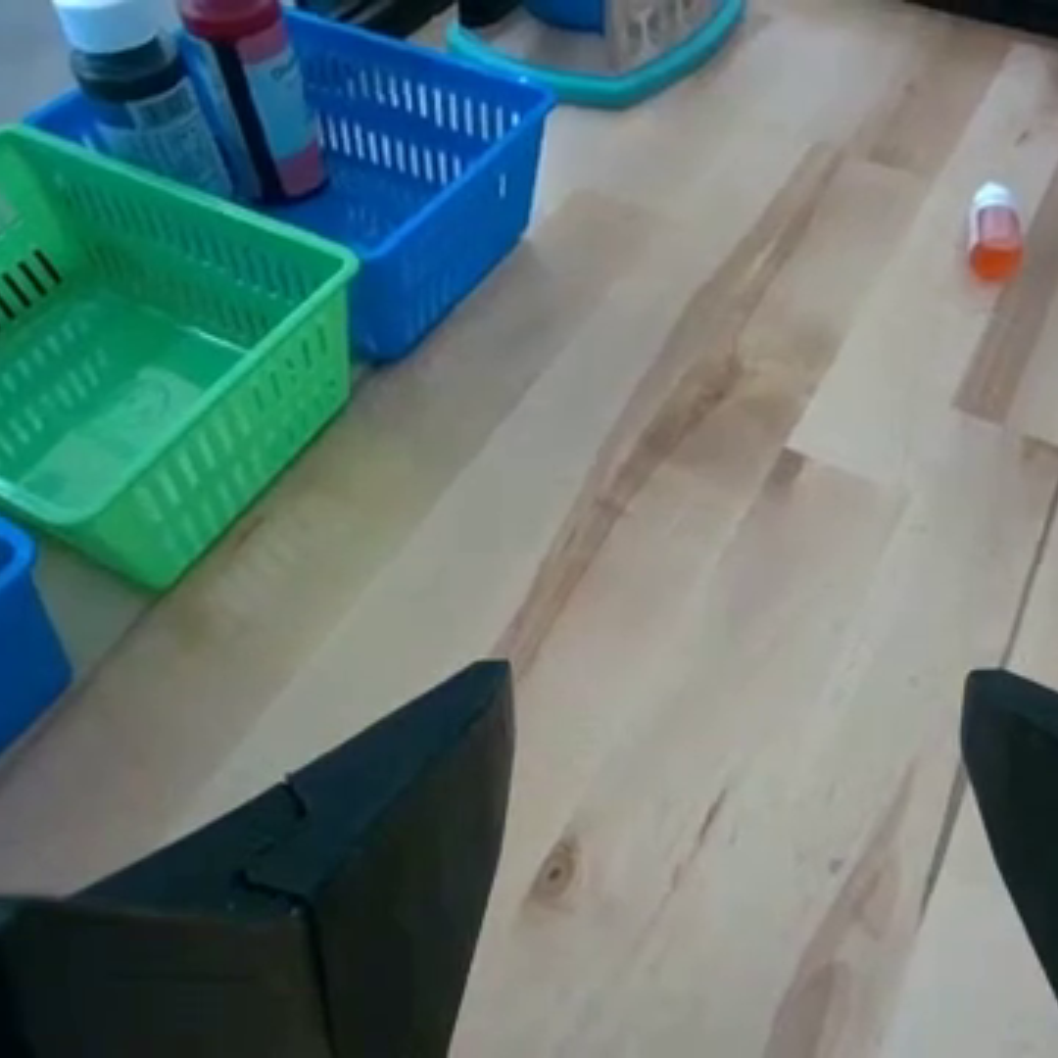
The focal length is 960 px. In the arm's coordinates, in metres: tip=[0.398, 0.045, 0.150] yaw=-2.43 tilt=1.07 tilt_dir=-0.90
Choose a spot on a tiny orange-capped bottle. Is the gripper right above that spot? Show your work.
Tiny orange-capped bottle: pixel (994, 227)
Spot straight below the gripper: (664, 1024)
Gap right in the image ≈ 0.126 m
Gap up in the image ≈ 0.269 m
Image right, in the arm's axes = (cos(yaw), sin(yaw)) = (cos(-2.43), sin(-2.43)) = (-0.757, -0.653)
Image up, in the arm's axes = (-sin(yaw), cos(yaw)) = (0.653, -0.757)
Move = gap right * image right + gap up * image up = 0.126 * (-0.757, -0.653) + 0.269 * (0.653, -0.757) = (0.080, -0.286) m
Target = tip + move = (0.398, 0.045) + (0.080, -0.286) = (0.478, -0.241) m
Length of the move = sqrt(0.080^2 + (-0.286)^2) = 0.297 m
Lined up (within 0.02 m)? 0.297 >= 0.02, so no
